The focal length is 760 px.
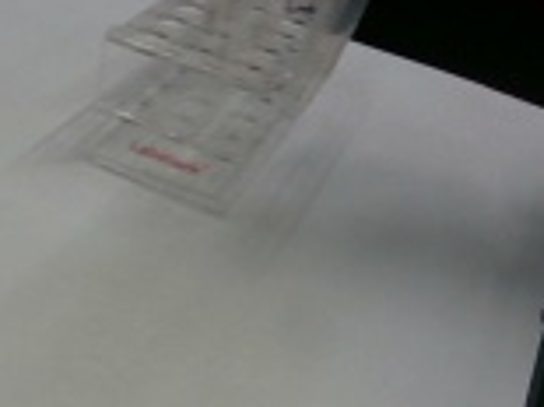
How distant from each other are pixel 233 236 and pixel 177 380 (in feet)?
0.328

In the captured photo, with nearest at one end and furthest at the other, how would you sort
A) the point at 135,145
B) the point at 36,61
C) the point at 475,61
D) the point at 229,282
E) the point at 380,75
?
1. the point at 229,282
2. the point at 135,145
3. the point at 36,61
4. the point at 380,75
5. the point at 475,61

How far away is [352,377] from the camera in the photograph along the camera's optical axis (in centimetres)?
31.8

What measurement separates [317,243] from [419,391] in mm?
94

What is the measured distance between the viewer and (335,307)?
0.351 m

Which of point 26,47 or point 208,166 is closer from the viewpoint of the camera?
point 208,166

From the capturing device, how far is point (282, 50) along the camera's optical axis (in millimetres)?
393

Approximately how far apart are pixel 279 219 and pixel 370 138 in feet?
0.383

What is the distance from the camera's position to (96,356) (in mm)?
287

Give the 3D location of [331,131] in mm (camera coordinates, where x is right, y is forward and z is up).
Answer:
(33, 486, 43)

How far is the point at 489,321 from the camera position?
0.372m

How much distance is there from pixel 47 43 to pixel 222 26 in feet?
0.498

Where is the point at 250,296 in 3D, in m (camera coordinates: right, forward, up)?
(-0.010, 0.341, -0.041)

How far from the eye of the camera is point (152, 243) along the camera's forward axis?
13.89 inches

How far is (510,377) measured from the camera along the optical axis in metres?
0.344

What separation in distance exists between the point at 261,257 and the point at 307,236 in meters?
0.033

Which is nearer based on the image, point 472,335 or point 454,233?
point 472,335

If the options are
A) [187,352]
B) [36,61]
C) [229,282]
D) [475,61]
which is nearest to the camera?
[187,352]

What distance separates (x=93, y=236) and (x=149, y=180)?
57mm

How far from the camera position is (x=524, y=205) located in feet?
1.529

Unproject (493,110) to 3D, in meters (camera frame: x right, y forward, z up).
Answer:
(0.141, 0.563, 0.060)

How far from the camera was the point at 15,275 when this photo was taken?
0.309m

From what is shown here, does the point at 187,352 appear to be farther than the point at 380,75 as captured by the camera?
No
